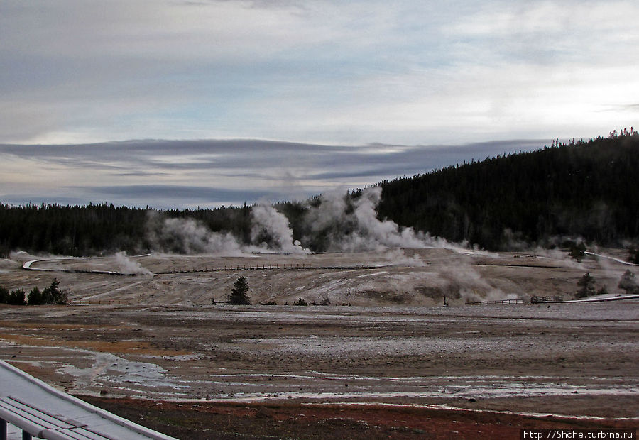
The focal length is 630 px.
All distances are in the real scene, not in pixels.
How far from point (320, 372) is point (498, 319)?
65.4 feet

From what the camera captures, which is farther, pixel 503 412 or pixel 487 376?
pixel 487 376

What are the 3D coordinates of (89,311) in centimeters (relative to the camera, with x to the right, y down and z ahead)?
(-1639, 649, 4506)

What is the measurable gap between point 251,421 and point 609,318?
1187 inches

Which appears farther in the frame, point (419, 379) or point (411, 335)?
point (411, 335)

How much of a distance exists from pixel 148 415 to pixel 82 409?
492 centimetres

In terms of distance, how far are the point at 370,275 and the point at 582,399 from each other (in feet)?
149

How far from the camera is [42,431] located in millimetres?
7262

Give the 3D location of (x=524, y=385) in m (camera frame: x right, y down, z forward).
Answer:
(6.04, 4.87, 18.67)

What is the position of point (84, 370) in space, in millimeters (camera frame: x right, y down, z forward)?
(-8009, 5126, 21625)

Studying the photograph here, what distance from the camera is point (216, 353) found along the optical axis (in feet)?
85.9

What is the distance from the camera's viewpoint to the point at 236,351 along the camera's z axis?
87.3 feet

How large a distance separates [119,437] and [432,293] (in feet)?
163

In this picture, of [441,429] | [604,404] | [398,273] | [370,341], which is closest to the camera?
[441,429]

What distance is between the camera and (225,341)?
29781 millimetres

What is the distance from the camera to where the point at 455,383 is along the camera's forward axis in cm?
1902

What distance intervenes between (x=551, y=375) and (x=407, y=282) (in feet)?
124

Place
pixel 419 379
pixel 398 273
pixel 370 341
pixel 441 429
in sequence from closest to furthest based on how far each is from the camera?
pixel 441 429 → pixel 419 379 → pixel 370 341 → pixel 398 273

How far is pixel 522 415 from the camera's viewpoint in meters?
14.5

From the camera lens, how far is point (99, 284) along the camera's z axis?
221 ft

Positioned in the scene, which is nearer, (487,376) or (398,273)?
(487,376)

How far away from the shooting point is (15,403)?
843cm

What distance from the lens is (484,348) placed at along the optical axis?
26266 millimetres
